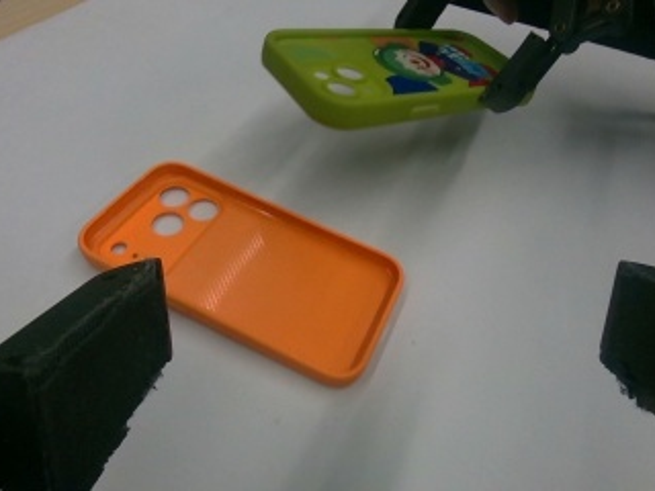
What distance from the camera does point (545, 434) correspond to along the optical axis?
0.193 m

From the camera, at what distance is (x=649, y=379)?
75 mm

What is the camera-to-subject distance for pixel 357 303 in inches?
8.82

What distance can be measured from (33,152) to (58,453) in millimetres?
275

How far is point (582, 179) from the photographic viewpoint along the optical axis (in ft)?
0.999

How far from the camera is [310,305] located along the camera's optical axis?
0.221 meters

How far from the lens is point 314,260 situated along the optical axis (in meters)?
0.238

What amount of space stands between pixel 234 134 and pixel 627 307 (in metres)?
0.267

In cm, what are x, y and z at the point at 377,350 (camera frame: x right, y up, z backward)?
(2.4, -5.0, -21.1)

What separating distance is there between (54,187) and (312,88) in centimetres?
16.7

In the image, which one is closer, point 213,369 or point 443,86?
point 213,369

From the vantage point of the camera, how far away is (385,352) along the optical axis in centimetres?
21.1

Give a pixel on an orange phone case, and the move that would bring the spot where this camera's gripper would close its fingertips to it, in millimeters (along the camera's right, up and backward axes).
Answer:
(250, 273), offset (-53, -7, -117)

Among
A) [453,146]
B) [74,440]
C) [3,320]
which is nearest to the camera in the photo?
[74,440]

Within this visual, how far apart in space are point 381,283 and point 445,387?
6.1 cm

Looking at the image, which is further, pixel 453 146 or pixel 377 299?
pixel 453 146

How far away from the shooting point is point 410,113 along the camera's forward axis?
0.692 feet

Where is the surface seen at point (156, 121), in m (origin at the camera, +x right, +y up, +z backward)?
(-0.115, 0.084, -0.304)
